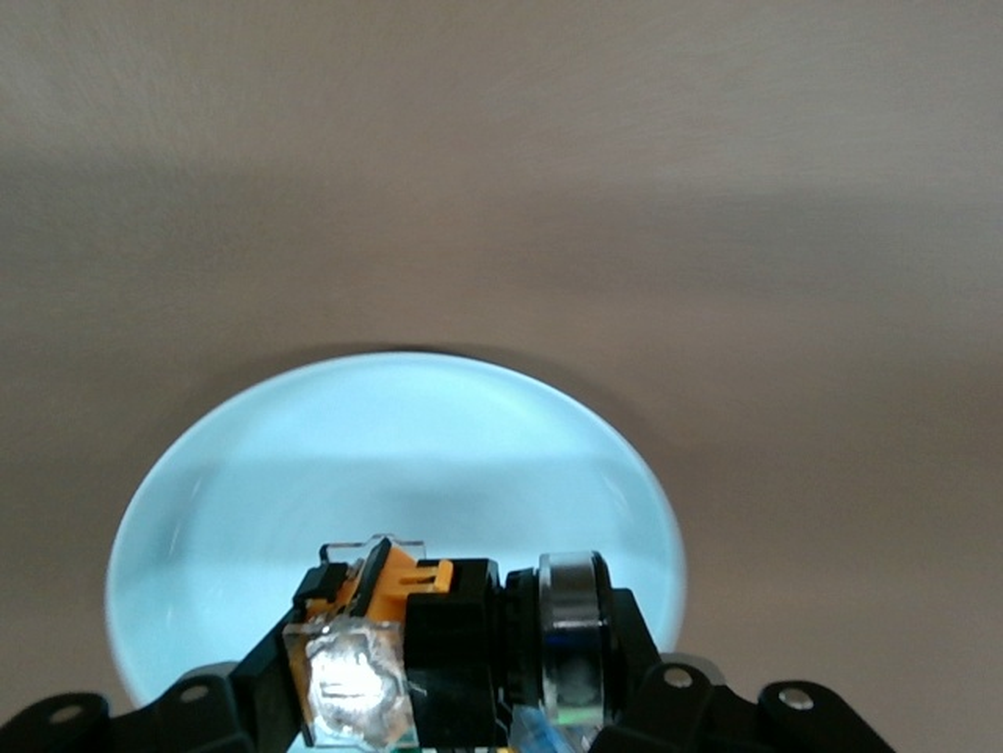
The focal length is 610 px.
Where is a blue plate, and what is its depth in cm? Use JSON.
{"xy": [455, 454], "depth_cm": 20.1}
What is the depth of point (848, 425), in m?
0.22
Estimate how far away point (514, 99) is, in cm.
16.9
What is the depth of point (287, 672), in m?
0.12
